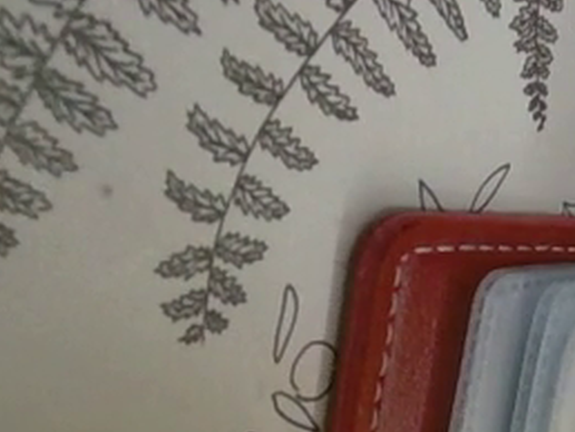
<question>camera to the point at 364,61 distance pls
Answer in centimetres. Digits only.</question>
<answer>7.8</answer>
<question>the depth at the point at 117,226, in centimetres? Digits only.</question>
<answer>6.6</answer>
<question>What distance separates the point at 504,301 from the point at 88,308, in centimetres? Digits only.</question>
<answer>4.2</answer>
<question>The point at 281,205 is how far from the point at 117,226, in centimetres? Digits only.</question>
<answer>1.5</answer>
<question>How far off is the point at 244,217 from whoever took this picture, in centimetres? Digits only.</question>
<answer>7.3</answer>
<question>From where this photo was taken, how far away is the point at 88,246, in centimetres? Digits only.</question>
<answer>6.5</answer>
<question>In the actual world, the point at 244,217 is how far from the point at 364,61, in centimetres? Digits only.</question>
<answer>1.8</answer>
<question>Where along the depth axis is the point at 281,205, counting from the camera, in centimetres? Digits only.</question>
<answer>7.5</answer>
